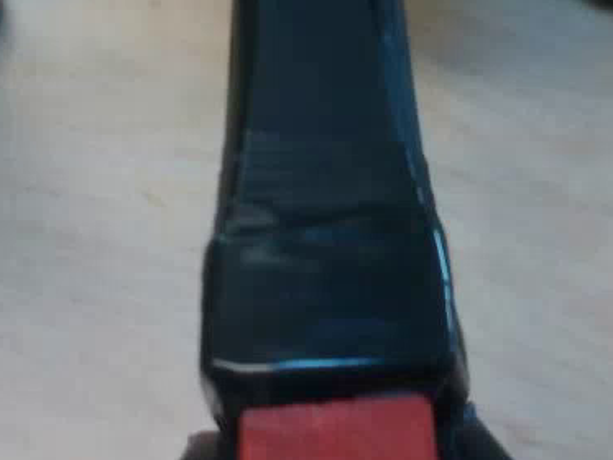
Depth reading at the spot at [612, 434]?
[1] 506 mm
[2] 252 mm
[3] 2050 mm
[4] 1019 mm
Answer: 2
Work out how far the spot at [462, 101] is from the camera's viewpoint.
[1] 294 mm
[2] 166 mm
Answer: 1
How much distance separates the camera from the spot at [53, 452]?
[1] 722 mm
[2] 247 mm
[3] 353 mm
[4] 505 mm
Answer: 2
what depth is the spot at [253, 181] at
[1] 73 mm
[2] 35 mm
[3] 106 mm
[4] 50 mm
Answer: 3
